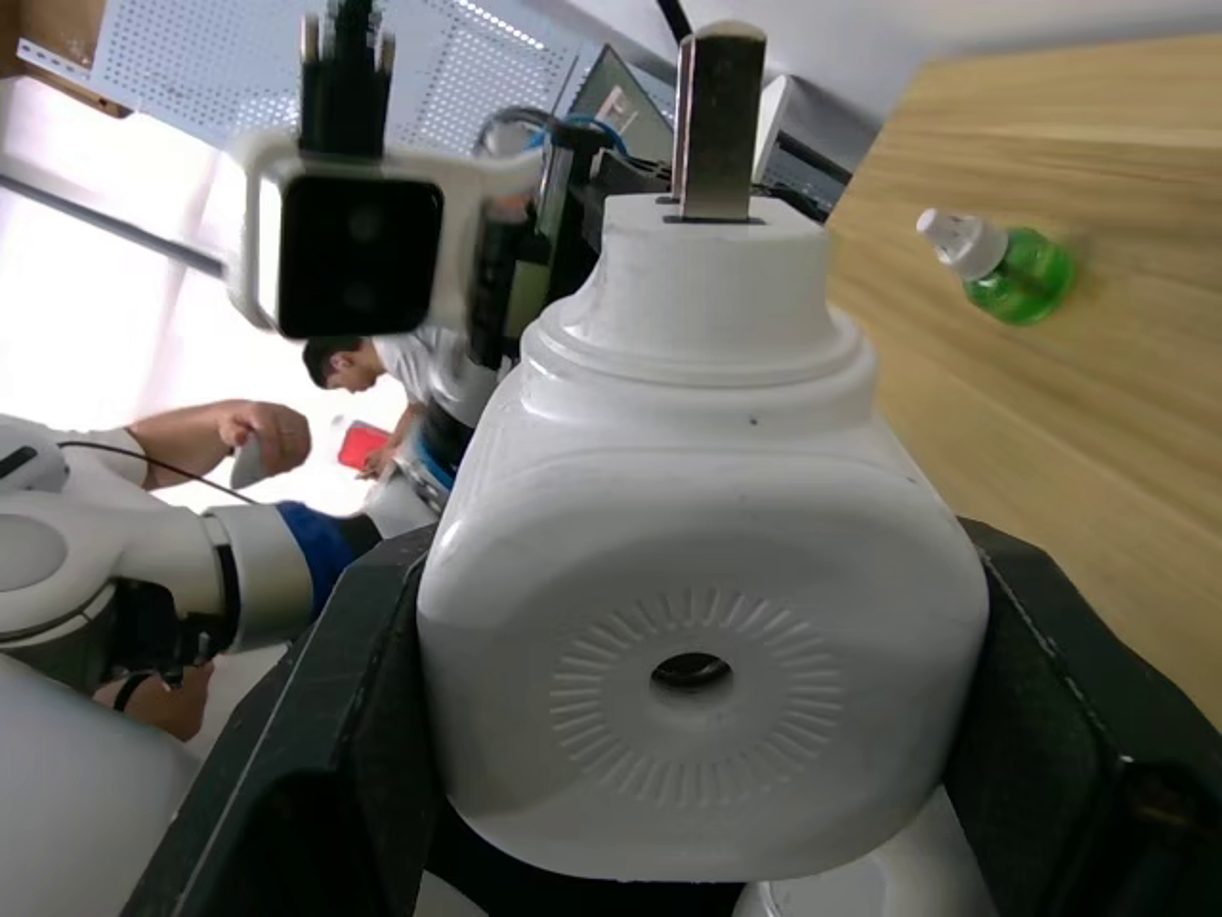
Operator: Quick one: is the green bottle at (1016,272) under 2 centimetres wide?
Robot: no
